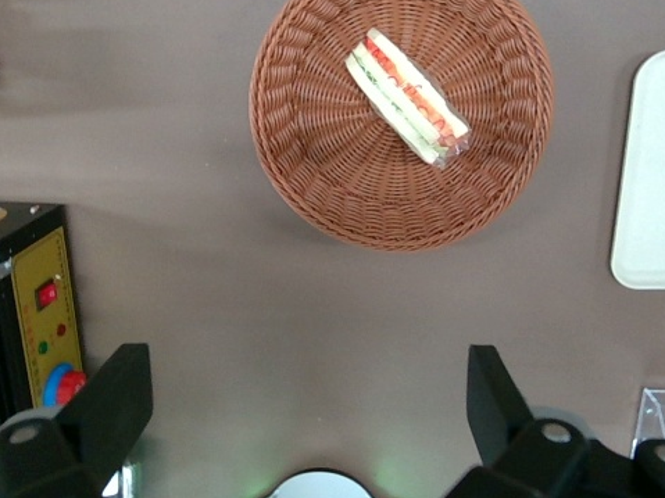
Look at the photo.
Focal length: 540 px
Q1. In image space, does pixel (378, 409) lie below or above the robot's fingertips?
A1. Below.

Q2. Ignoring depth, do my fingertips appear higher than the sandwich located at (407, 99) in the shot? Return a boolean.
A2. False.

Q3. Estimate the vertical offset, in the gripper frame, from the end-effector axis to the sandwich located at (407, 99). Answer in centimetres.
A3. 7.1 centimetres up.

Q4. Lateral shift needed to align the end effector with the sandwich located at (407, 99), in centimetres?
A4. 6.2 centimetres to the right.

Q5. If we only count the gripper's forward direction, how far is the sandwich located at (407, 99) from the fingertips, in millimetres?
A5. 329 millimetres.

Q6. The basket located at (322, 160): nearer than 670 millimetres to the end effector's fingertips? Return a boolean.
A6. True

